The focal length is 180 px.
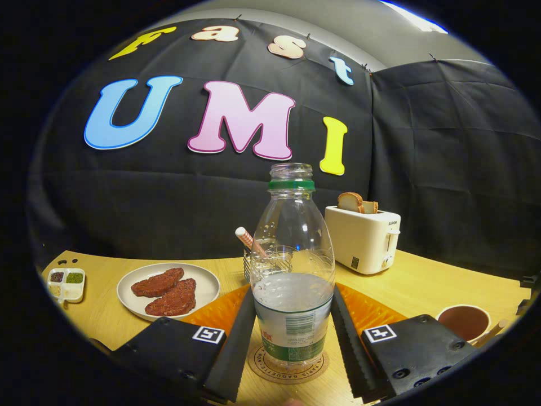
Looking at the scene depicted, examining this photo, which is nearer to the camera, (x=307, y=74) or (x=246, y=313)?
(x=246, y=313)

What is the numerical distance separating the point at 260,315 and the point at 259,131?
0.59 metres

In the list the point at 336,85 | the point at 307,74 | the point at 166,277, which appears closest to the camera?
the point at 166,277

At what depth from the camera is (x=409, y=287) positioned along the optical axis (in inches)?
10.76

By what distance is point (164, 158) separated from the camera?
0.44m

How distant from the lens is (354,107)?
0.87 meters

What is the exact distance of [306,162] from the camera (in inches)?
27.09

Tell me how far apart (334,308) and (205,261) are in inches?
17.25

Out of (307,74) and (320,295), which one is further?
(307,74)

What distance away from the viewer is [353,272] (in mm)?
393

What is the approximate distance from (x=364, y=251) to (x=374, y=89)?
4.608ft

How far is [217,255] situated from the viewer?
1.733 feet

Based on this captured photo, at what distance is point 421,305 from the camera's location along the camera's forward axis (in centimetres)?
19.7

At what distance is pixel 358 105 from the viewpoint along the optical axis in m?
0.89

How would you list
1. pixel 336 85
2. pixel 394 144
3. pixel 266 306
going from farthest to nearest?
pixel 394 144, pixel 336 85, pixel 266 306

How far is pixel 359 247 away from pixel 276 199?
35.8cm

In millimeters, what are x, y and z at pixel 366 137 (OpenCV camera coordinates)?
(548, -454, 926)

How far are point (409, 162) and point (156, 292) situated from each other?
1.22m

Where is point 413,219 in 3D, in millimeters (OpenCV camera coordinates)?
(780, 98, 788)

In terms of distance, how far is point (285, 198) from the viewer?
0.11 meters

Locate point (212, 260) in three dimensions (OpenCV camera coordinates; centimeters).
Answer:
(-16.8, 17.9, 47.8)

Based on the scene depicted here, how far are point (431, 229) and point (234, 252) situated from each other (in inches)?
38.07
